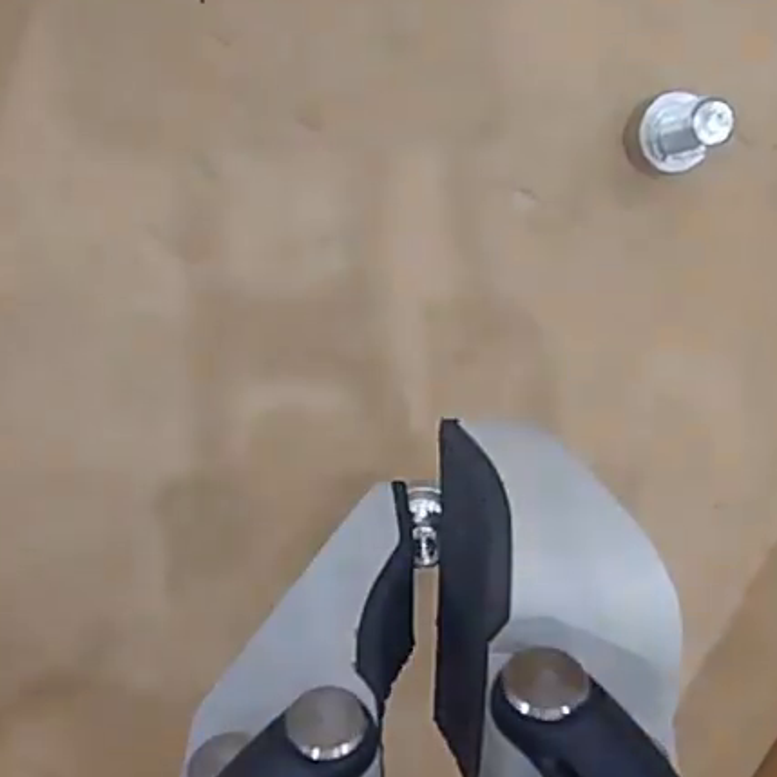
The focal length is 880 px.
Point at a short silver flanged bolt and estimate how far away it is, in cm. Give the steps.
Position in the image: (678, 131)
Edges: (629, 133), (732, 133)
Size in pixels = 732 - 629 = 103 px
Actual size: about 1.7 cm
Depth = focal length * actual size / size in pixels = 880 * 1.7 / 103 = 14.5 cm
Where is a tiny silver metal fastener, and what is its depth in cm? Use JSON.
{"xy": [419, 517], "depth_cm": 12.1}
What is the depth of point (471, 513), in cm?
11.0
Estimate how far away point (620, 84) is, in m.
0.15
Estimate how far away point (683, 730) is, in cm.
18.8
